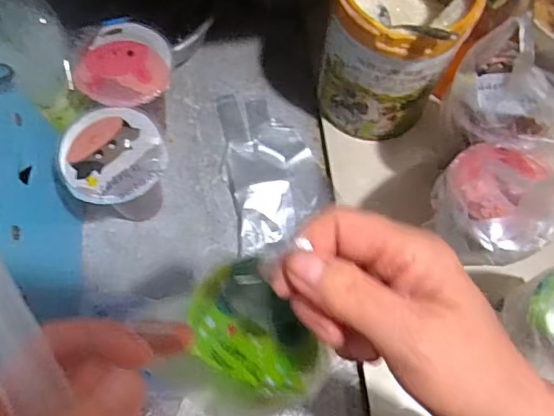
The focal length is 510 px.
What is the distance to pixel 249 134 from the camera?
596 millimetres

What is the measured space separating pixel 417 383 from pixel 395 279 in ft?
0.136

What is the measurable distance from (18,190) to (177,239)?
0.607 ft

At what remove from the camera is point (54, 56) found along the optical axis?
1.560ft

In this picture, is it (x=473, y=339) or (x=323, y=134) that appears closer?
(x=473, y=339)

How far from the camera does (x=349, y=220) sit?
0.219 m

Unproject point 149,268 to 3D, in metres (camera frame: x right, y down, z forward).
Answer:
(-0.138, 0.065, 0.551)

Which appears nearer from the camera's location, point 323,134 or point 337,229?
point 337,229

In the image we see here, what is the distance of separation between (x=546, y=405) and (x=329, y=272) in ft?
0.359

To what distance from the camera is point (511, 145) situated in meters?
0.437

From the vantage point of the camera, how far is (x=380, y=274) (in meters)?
0.218

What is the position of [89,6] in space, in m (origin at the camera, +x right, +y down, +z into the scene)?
(-0.235, -0.252, 0.631)

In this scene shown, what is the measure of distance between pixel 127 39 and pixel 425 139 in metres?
0.340

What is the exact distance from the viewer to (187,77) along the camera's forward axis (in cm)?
62.4

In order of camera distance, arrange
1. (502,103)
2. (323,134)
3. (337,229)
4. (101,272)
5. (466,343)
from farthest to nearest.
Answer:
(323,134) → (101,272) → (502,103) → (337,229) → (466,343)

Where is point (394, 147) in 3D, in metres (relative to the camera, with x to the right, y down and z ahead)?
(0.139, -0.071, 0.604)

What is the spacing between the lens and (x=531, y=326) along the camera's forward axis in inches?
15.61

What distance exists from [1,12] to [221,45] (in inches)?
9.90

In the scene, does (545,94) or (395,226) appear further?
(545,94)

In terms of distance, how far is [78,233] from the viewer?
531mm

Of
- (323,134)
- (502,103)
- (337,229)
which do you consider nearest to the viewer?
(337,229)

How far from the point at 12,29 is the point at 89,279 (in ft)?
0.839

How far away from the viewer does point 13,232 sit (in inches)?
15.59
